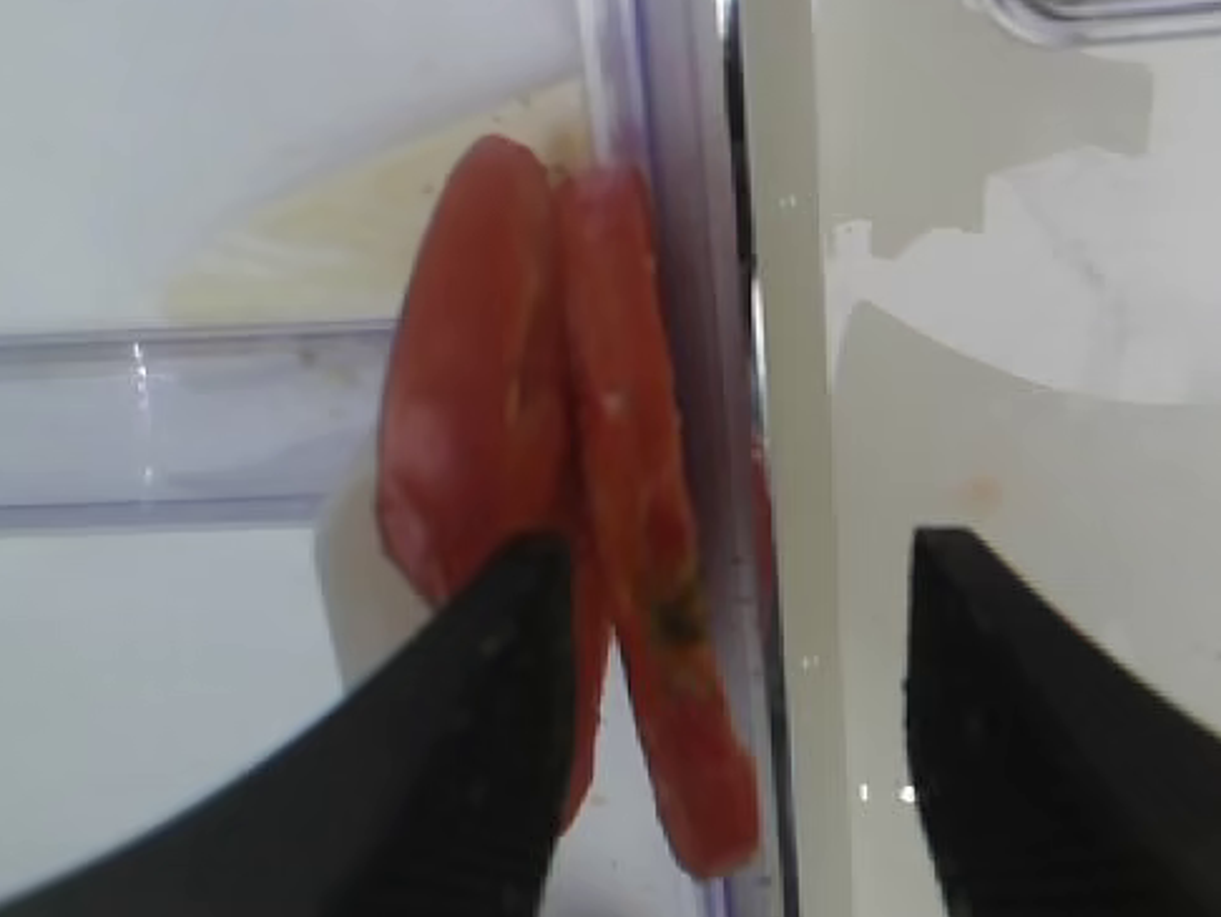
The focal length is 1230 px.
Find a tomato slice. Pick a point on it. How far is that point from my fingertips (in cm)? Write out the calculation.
Where the fingertips would meet: pixel (744, 619), depth ≈ 12.1 cm
Tomato slice: pixel (644, 531), depth ≈ 13.5 cm
Forward = object depth − fingertip depth = 13.5 − 12.1 = 1.4 cm
Right of the fingertips ≈ -1.1 cm
Down from the fingertips ≈ -0.6 cm
Total distance = √(forward² + right² + down²) = √(1.4² + (-1.1)² + (-0.6)²) = 1.9 cm
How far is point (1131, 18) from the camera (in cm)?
11.9
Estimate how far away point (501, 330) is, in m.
0.139
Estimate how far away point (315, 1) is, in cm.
17.4
